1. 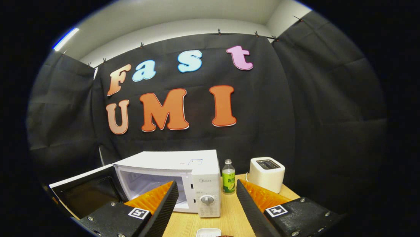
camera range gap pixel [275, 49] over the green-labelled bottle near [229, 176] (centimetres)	42.2
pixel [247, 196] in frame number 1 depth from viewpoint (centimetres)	9.5
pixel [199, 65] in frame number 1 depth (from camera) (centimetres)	86.4
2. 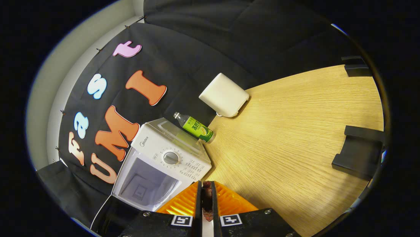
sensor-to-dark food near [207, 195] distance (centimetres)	10.0
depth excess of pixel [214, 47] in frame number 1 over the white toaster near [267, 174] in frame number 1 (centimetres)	46.5
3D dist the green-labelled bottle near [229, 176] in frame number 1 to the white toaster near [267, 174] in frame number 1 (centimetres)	18.4
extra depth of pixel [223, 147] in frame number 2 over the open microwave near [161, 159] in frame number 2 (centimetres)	9.6
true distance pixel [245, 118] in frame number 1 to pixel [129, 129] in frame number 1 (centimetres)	89.7
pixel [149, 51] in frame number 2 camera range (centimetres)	73.1
